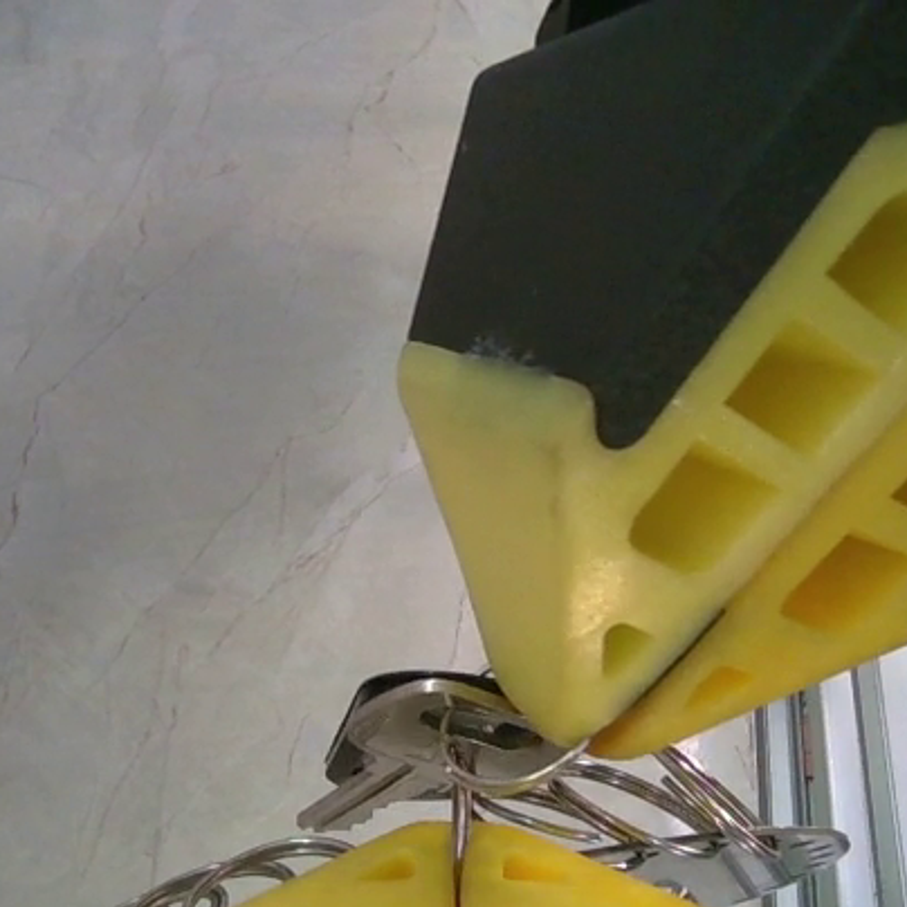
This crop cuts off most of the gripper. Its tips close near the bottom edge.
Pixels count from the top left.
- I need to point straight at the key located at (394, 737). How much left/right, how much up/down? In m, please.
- 0.008 m to the left, 0.007 m up
